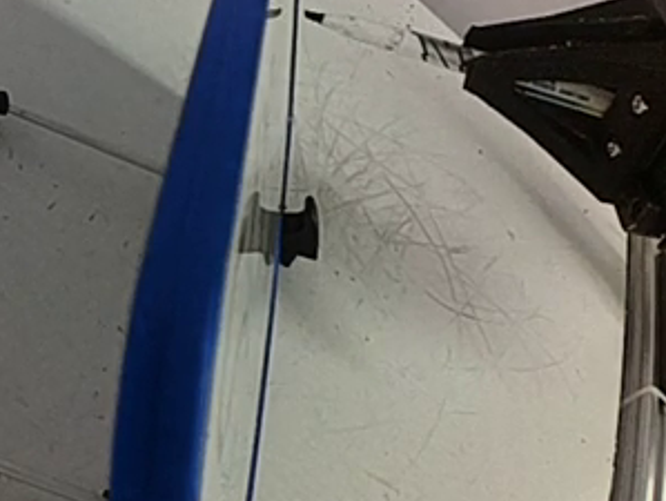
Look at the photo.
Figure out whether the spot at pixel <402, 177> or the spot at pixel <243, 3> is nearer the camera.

the spot at pixel <243, 3>

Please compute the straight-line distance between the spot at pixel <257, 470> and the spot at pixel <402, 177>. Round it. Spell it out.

twenty-four centimetres

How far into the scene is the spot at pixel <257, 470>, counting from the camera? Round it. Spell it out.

twenty-nine centimetres

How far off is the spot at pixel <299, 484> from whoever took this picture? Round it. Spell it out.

thirty centimetres

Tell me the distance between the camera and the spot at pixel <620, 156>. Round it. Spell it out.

twenty-seven centimetres

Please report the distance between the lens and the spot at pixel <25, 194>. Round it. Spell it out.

twenty-nine centimetres

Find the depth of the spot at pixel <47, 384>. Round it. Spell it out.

twenty-five centimetres

